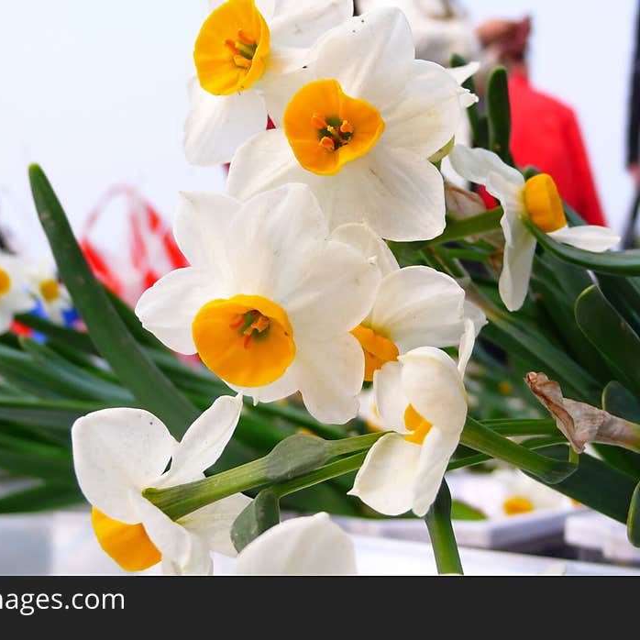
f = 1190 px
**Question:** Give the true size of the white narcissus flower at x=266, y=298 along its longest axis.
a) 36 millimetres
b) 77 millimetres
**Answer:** a

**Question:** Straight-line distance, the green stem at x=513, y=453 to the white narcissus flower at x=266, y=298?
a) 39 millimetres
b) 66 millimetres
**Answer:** a

